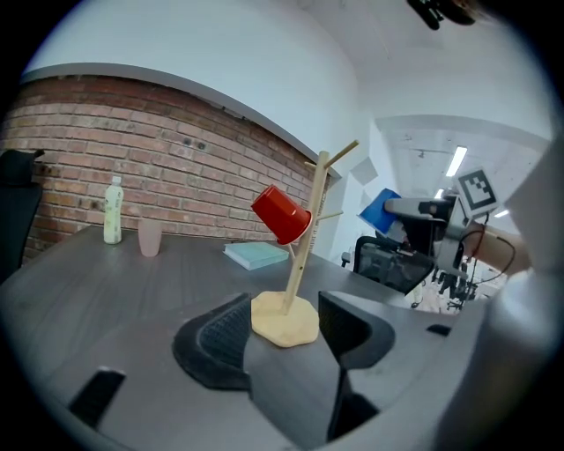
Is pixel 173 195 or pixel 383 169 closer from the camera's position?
pixel 173 195

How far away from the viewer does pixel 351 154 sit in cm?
104.3

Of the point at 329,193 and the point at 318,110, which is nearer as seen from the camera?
the point at 318,110

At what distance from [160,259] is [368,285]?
795 mm

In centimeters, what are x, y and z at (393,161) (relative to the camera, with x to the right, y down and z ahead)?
(279.8, -163.6, 261.3)

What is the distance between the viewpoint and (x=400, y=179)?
3.430 metres

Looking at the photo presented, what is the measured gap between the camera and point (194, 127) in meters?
0.480

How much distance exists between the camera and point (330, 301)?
75 millimetres

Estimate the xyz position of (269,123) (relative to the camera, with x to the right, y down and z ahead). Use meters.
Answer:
(-0.076, -0.554, 0.614)

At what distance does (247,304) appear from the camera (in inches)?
3.27

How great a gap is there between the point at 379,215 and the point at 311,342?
261 millimetres

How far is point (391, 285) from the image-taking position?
689mm

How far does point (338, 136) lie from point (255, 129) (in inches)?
28.31

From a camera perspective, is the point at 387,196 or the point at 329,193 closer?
the point at 387,196

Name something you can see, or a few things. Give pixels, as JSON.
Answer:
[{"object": "tree", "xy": [304, 238]}]

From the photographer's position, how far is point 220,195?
0.653 m

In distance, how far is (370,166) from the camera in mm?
1047

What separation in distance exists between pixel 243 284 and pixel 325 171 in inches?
13.50
